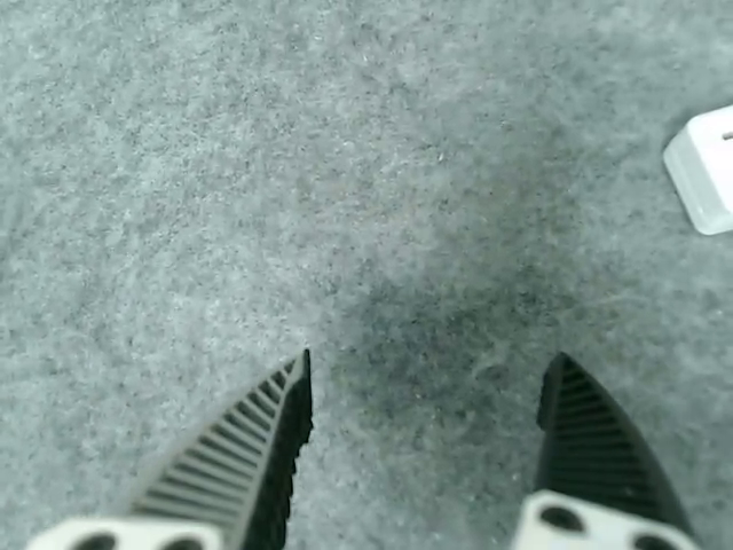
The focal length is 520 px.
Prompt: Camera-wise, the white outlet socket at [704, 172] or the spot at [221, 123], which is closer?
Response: white outlet socket at [704, 172]

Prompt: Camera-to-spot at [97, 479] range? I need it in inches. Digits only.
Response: 5.6

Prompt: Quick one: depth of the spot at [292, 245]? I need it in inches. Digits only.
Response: 5.6

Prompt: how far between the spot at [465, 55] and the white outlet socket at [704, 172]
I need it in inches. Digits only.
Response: 2.6

